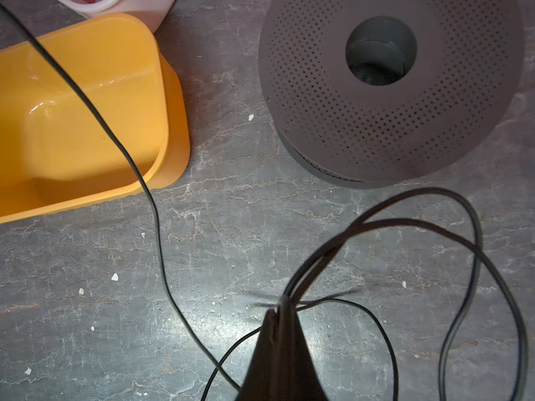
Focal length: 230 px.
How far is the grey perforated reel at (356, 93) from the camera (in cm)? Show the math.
Physical size ~ 18.7 cm
Opposite edges: (262, 93), (514, 93)
Apparent size = 514 - 262 = 252 px
Distance from the camera = focal length * physical size / apparent size = 230 * 18.7 / 252 = 17.1 cm
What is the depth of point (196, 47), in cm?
27.4
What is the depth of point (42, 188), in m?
0.287
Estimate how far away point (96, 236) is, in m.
0.277
